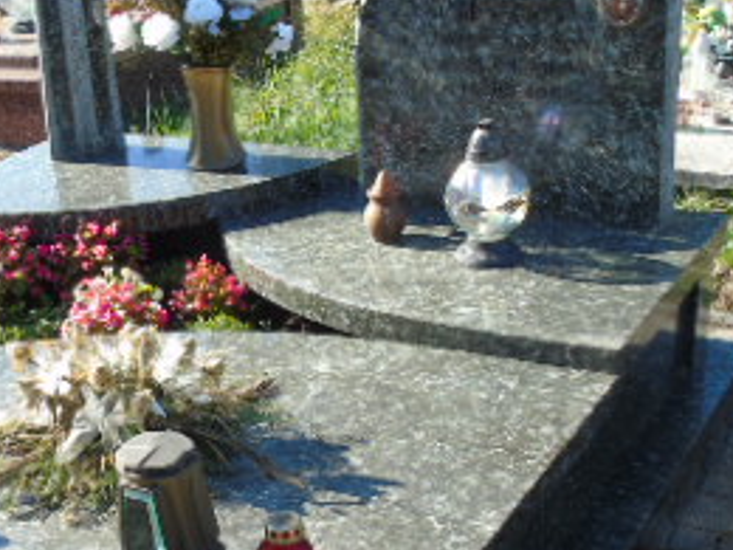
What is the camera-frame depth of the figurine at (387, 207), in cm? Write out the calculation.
Edges: (385, 168), (385, 245)
True span parallel to the image plane ~ 18.9 cm
Apparent span = 245 - 168 = 77 px
Focal length ~ 1300 px
Depth = focal length * true span / apparent span = 1300 * 18.9 / 77 = 319.1 cm
